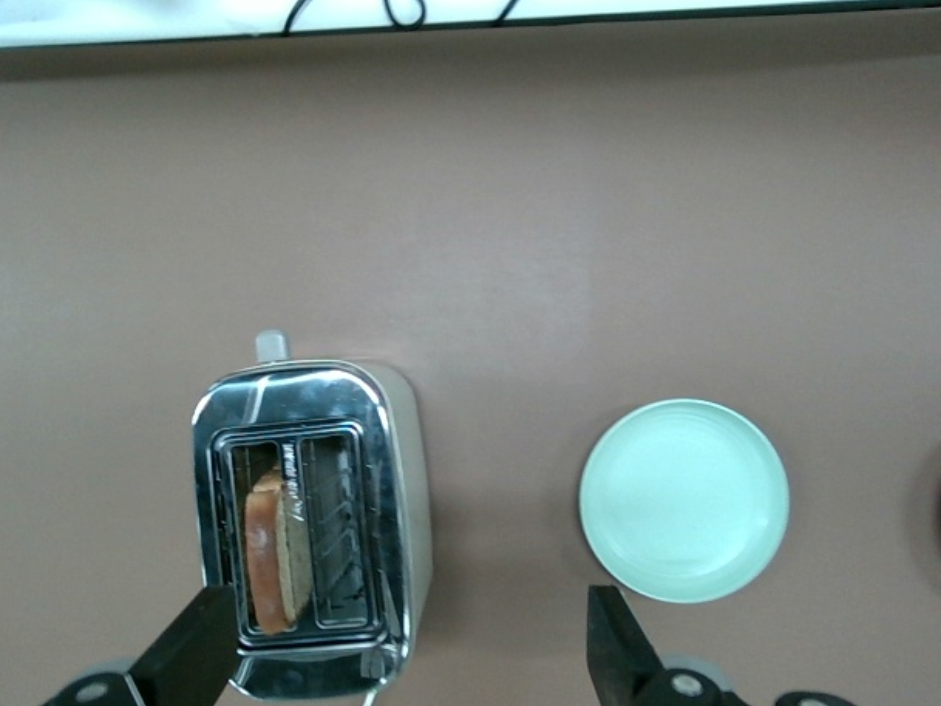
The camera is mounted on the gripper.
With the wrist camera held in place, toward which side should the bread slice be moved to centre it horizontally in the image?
right
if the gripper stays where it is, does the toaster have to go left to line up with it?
no
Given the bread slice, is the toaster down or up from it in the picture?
up
